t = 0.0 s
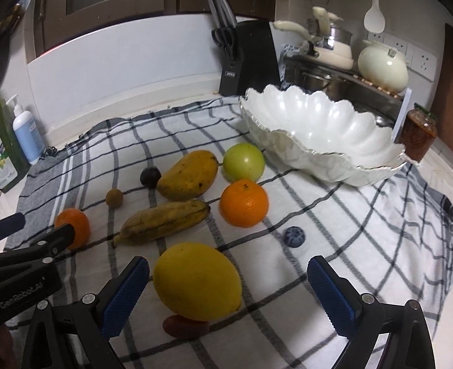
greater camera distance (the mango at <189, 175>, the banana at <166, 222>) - The mango.
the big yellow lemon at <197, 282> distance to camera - 4 inches.
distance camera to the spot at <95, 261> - 6 inches.
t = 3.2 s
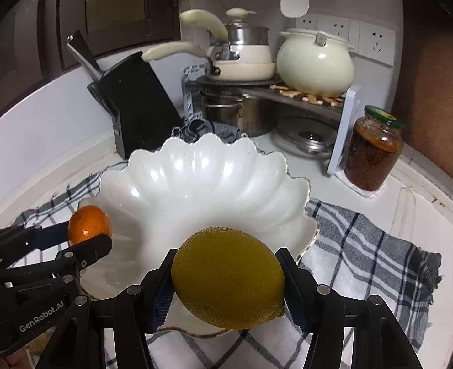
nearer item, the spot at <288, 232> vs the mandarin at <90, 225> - The mandarin at <90, 225>.
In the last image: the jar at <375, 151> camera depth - 10 inches.
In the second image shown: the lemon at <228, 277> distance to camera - 3 inches.
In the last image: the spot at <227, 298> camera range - 3 inches.
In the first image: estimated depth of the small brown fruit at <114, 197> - 8 inches.
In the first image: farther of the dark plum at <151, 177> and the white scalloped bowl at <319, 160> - The dark plum.
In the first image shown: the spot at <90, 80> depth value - 13 inches.
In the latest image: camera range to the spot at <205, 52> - 13 inches.
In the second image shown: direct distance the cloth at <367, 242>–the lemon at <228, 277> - 10 inches.
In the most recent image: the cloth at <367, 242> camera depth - 8 inches.
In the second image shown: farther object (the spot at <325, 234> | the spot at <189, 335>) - The spot at <325, 234>.
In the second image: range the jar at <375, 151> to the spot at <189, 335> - 14 inches.
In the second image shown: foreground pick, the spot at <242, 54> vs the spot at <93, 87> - The spot at <93, 87>.
